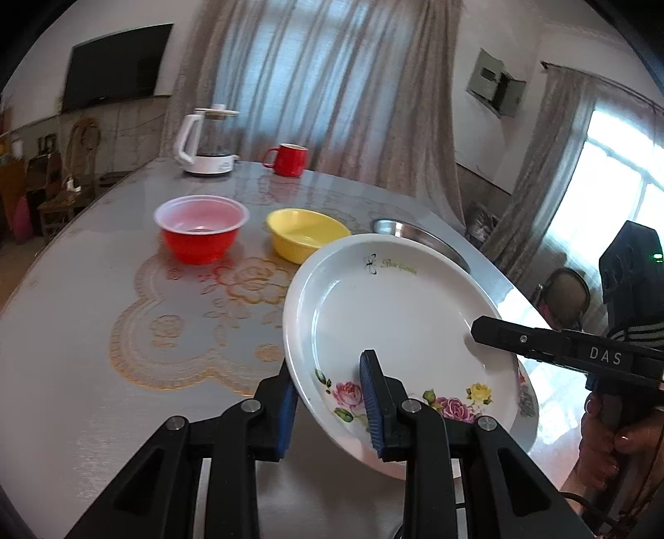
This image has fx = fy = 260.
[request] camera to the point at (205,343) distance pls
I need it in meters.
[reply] About 0.201 m
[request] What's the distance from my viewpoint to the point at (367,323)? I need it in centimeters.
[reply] About 14.7 cm
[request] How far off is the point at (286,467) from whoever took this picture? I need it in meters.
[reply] About 0.142 m
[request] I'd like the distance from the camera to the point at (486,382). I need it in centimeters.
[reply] About 13.2 cm
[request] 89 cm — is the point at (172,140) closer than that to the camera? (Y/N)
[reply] N
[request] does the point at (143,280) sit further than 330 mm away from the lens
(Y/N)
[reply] N
